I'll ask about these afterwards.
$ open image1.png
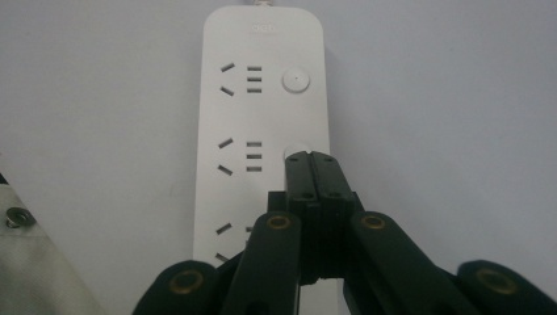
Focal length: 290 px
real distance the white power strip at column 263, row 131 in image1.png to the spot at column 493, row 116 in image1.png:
16.3 cm.
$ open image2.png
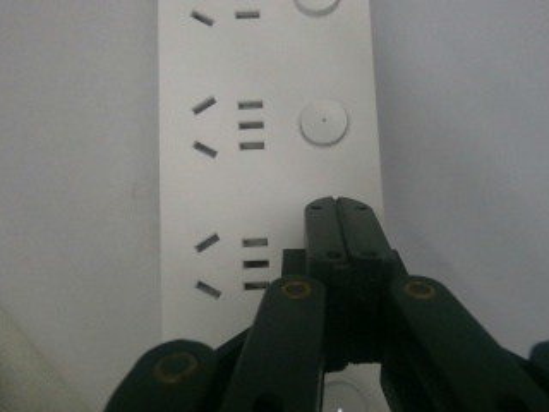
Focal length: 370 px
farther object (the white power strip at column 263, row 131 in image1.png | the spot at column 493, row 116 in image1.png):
The spot at column 493, row 116 in image1.png.
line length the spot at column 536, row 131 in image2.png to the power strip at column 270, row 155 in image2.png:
10.9 cm.
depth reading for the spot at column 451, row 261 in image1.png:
17.1 cm.
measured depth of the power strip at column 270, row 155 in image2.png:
11.3 cm.
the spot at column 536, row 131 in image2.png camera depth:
14.0 cm.
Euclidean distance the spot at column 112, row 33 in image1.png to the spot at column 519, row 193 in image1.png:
28.5 cm.
